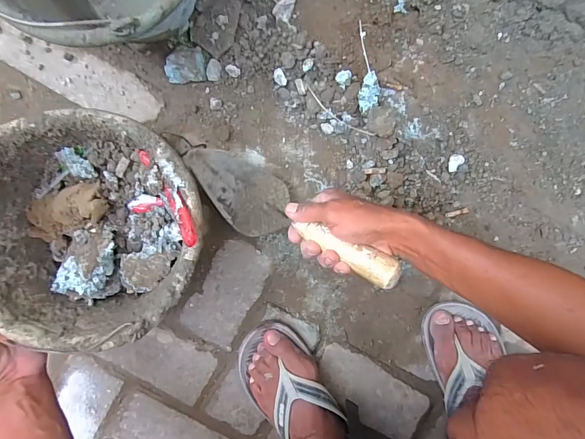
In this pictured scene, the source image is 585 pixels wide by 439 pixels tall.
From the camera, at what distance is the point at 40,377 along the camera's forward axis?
0.406 m

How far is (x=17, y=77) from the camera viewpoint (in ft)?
1.661

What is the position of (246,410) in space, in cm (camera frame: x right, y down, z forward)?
(-7.2, 29.6, 56.5)

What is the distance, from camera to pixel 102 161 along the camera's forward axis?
397 mm

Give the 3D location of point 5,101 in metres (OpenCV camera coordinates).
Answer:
(-0.403, -0.166, 0.512)

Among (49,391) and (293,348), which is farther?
(293,348)

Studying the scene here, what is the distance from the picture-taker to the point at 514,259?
35.0cm

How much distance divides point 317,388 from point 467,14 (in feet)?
1.813

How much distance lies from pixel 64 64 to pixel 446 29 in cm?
52.9

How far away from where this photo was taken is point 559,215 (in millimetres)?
542

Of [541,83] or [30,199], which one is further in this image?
[541,83]

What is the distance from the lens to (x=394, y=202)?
1.706 ft

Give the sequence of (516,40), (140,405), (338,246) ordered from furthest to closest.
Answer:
(140,405), (516,40), (338,246)

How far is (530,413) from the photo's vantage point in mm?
184

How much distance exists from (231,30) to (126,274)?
347mm

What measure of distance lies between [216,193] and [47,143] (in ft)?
0.629

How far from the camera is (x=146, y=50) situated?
1.678 ft

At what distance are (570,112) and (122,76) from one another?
62.7 centimetres

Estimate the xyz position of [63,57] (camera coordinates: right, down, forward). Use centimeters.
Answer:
(-31.3, -22.1, 49.8)

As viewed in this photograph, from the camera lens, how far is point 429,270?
1.281 feet

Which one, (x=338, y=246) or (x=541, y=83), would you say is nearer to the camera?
(x=338, y=246)

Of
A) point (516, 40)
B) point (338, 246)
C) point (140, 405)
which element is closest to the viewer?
point (338, 246)

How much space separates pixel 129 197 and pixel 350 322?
14.28 inches
